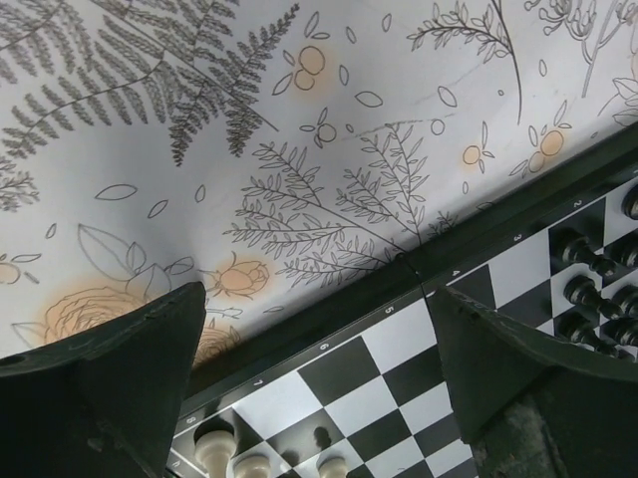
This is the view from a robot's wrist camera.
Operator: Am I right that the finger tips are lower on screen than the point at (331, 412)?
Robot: no
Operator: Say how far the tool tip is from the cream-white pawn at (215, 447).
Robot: about 3.2 inches
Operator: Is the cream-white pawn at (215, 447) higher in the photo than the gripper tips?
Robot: no
